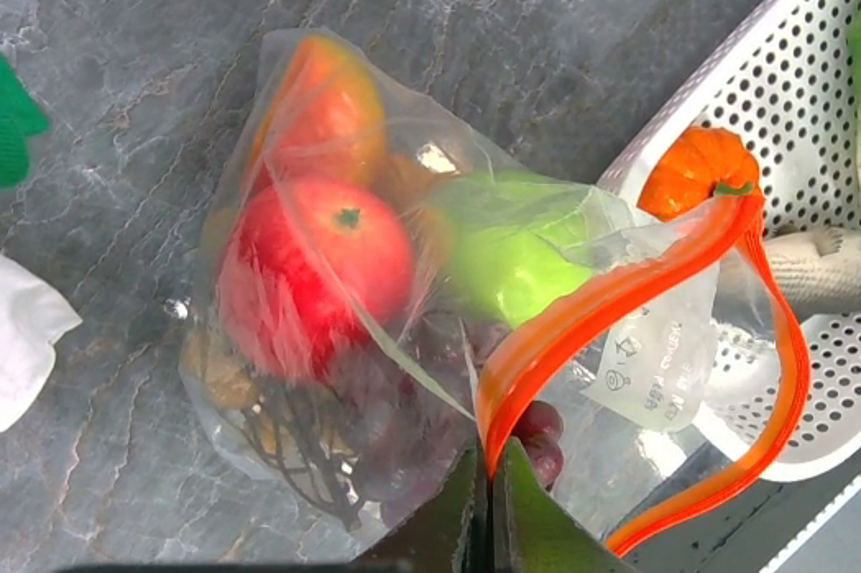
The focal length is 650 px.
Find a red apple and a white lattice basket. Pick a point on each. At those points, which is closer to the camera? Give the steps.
Red apple: at (316, 247), depth ≈ 23.6 cm
White lattice basket: at (773, 86), depth ≈ 40.0 cm
Depths: 23.6 < 40.0
Answer: red apple
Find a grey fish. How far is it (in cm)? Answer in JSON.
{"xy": [830, 268], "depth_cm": 40.8}
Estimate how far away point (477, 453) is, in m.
0.132
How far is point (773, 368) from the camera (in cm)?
45.6
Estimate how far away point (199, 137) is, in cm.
31.1
